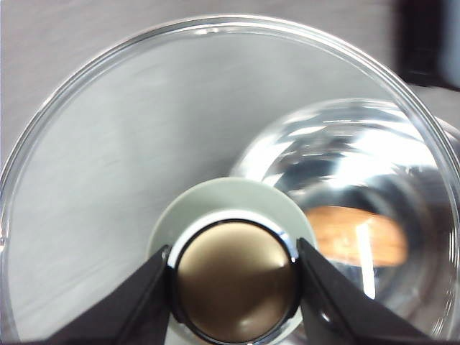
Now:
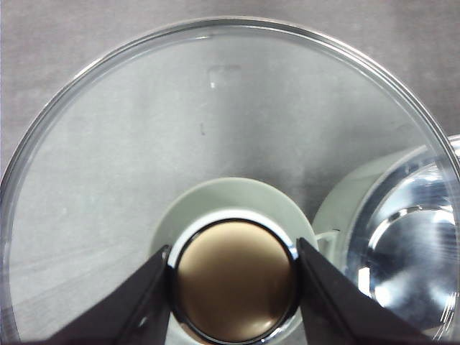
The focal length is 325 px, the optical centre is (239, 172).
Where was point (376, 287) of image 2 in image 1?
hidden
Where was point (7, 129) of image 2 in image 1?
out of view
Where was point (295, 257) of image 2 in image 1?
on the gripper
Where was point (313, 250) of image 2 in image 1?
on the gripper
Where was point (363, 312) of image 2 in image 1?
on the gripper
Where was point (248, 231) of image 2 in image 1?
moved
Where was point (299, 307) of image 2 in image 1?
on the gripper
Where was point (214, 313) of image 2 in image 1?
moved
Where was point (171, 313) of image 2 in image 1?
on the gripper
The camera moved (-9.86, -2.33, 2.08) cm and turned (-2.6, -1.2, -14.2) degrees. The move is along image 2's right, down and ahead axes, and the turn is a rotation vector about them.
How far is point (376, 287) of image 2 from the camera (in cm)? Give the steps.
Match in image 1: hidden, so can't triangulate
Depth by eye ≈ 34.9 cm
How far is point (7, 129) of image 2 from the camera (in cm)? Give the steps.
Match in image 1: out of view, so can't triangulate
Depth by eye ≈ 41.7 cm
